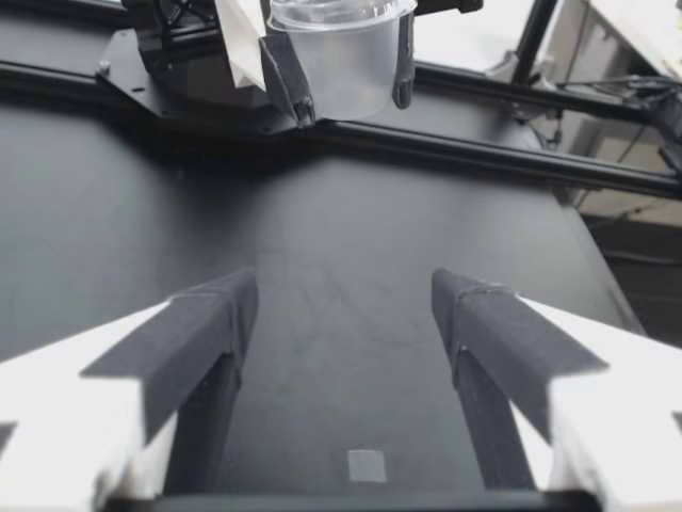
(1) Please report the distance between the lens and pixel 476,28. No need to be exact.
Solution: Estimated at 77cm.
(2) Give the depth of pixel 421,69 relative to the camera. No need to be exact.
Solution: Maybe 72cm.
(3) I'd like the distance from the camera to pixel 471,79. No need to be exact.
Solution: Roughly 74cm.
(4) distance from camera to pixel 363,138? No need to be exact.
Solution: 59cm from the camera.
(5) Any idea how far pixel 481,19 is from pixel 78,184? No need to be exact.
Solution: The distance is about 49cm.
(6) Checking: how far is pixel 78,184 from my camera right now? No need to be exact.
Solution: That's 47cm.
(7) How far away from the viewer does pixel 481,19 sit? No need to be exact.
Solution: Approximately 76cm.
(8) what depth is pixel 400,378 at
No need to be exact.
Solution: The camera is 39cm from pixel 400,378.
